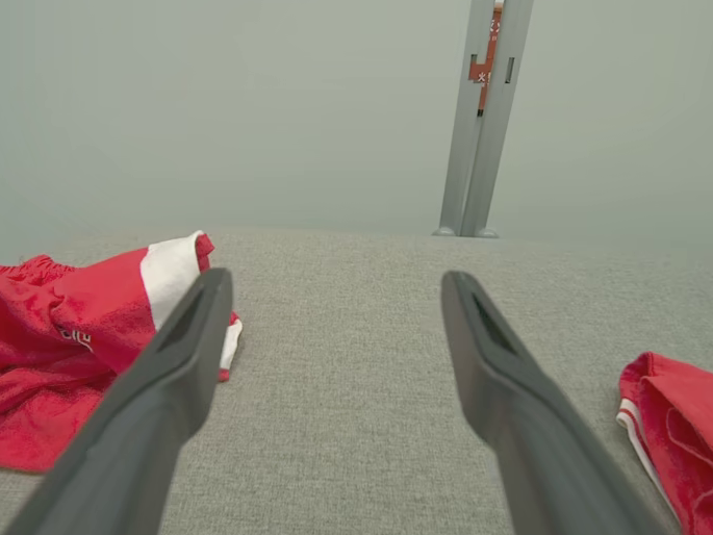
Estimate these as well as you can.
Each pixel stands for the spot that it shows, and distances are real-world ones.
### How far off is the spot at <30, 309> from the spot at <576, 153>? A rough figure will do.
Around 29 inches

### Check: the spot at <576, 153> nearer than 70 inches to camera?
Yes

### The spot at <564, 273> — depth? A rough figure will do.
Around 17 inches

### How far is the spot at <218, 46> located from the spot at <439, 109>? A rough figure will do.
Around 13 inches

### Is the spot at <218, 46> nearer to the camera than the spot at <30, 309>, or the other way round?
The spot at <30, 309>

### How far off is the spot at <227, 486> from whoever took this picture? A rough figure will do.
Around 9 inches

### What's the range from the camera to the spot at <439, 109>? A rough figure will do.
Around 29 inches

